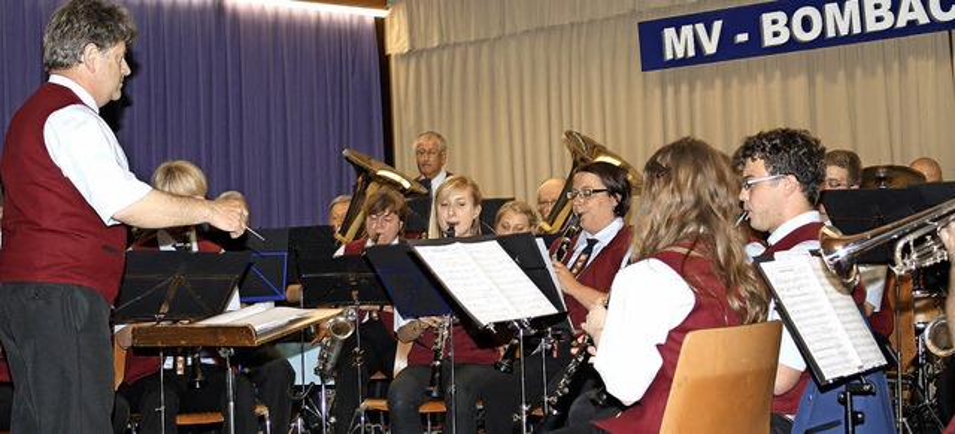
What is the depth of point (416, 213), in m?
7.406
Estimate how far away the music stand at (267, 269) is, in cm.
560.5
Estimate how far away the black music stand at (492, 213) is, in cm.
737.1
